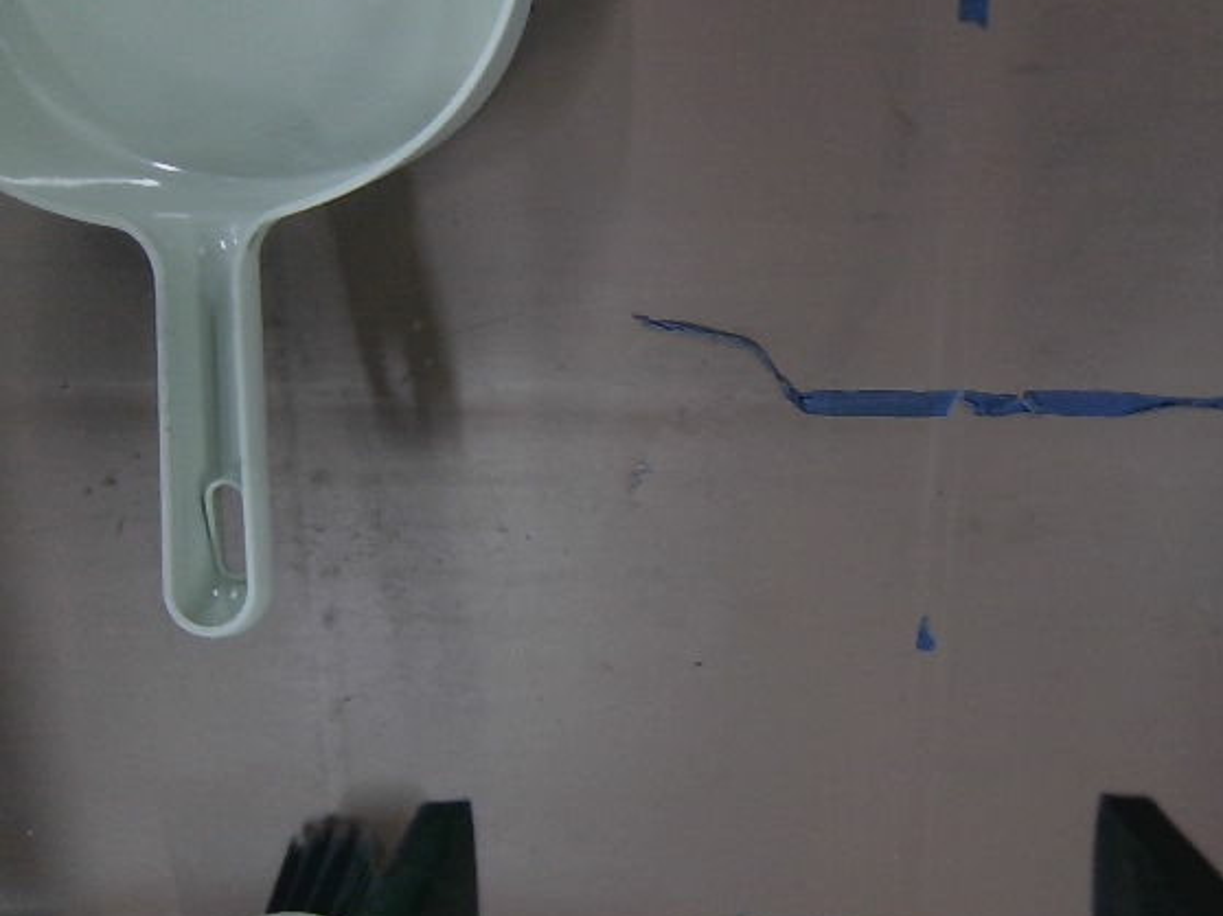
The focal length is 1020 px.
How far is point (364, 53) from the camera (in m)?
0.361
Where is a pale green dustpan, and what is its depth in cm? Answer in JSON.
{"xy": [207, 84], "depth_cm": 36.6}
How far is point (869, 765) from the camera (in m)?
0.428
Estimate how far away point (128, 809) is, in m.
0.444
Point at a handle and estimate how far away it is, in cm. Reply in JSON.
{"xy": [207, 264], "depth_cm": 32.1}
